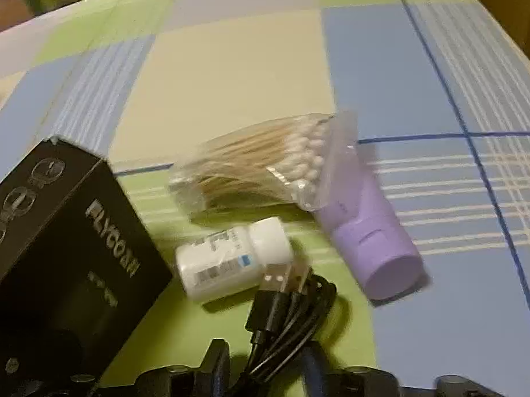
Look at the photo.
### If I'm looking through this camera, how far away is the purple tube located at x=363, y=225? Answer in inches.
6.8

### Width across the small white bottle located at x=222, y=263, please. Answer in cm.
2.6

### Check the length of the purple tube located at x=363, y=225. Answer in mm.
56

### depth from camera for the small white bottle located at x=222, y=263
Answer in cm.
17.9

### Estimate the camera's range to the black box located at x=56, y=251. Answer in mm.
147

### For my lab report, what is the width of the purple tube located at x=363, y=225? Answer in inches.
1.2

